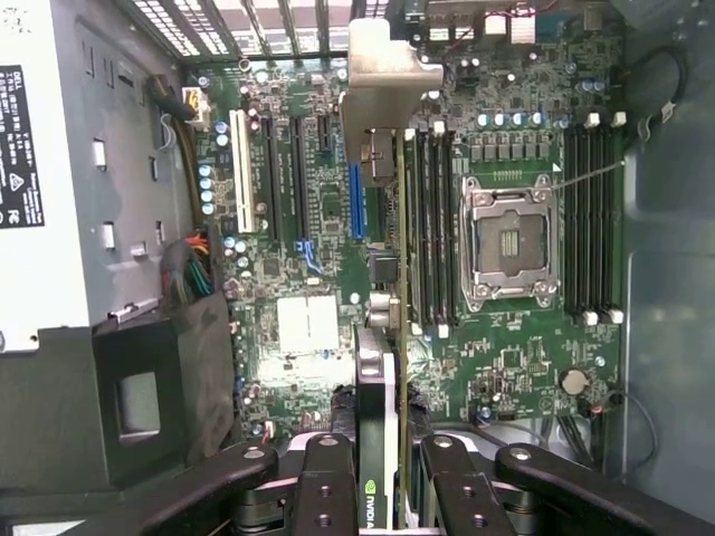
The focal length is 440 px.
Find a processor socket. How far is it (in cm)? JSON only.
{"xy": [507, 226], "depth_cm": 33.5}
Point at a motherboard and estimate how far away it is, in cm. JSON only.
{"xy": [509, 274], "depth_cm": 33.9}
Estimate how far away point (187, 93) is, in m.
0.293
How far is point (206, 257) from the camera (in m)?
0.306
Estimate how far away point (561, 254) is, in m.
0.341
